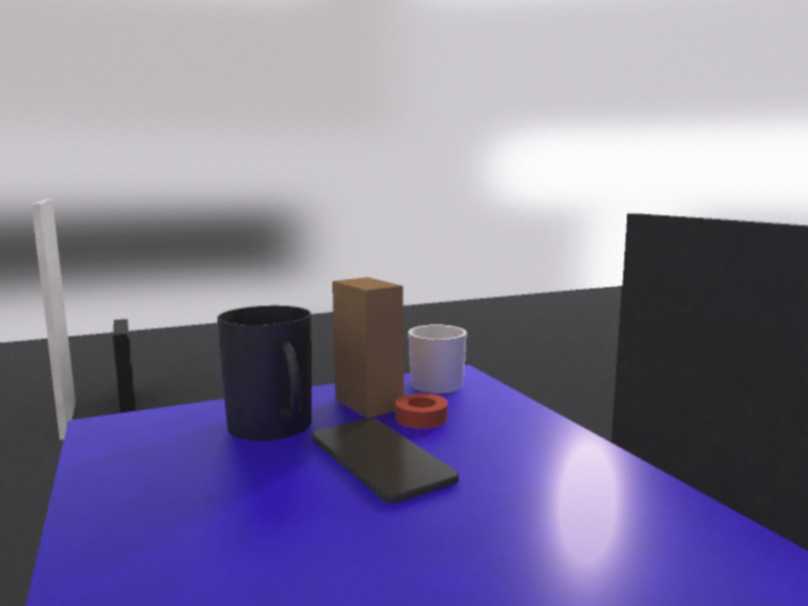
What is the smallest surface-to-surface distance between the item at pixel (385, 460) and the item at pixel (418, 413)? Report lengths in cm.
2.3
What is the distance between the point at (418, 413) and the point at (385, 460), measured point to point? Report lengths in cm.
9.9
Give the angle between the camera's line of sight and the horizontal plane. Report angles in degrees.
12
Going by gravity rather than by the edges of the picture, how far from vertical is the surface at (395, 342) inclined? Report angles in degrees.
0
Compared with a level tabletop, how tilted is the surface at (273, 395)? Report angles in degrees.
88
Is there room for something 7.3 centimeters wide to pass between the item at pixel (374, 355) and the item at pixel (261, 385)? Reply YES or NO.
NO
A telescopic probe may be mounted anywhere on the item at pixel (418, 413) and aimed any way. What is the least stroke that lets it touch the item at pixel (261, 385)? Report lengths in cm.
9.2
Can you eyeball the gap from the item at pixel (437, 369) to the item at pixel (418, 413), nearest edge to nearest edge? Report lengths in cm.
5.4
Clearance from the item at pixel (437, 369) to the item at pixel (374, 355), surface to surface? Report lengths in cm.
4.9
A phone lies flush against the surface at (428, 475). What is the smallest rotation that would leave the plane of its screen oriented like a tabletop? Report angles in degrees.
0
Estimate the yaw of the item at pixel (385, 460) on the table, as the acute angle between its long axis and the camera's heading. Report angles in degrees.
32
